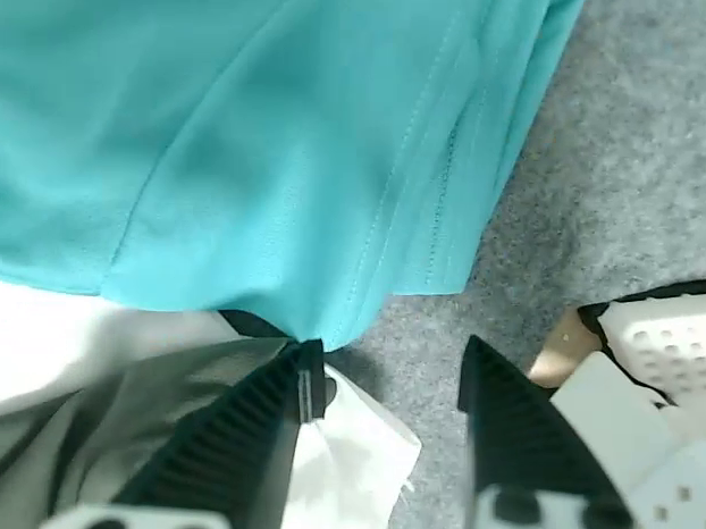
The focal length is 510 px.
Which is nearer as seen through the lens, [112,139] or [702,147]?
[112,139]

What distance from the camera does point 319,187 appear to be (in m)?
0.151

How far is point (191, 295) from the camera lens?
15.4 centimetres

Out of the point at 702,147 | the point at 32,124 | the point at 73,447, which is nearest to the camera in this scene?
the point at 32,124

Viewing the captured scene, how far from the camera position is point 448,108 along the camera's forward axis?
156 mm

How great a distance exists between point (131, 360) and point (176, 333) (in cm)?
1.9

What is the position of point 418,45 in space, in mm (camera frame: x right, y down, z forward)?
(19, -62, 146)

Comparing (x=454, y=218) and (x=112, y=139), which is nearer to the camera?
(x=112, y=139)

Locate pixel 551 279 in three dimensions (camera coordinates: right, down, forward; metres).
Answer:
(0.077, 0.006, 0.200)

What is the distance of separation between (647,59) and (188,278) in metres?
0.161

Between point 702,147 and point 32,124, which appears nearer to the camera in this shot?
point 32,124

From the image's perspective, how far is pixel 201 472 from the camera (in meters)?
0.086

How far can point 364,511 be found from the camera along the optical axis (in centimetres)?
18.8

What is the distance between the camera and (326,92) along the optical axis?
145 millimetres

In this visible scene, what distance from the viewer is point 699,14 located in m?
0.162

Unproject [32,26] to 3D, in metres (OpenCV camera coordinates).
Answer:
(-0.082, -0.061, 0.132)

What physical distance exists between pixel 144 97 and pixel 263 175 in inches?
1.47

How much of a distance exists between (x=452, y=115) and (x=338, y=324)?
0.245ft

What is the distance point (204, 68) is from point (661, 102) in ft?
0.486

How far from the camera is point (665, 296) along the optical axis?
205 mm

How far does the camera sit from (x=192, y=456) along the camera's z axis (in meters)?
0.089

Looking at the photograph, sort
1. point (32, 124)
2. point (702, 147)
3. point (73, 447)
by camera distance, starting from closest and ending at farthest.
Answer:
point (32, 124) < point (73, 447) < point (702, 147)

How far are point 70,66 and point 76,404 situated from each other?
99 mm
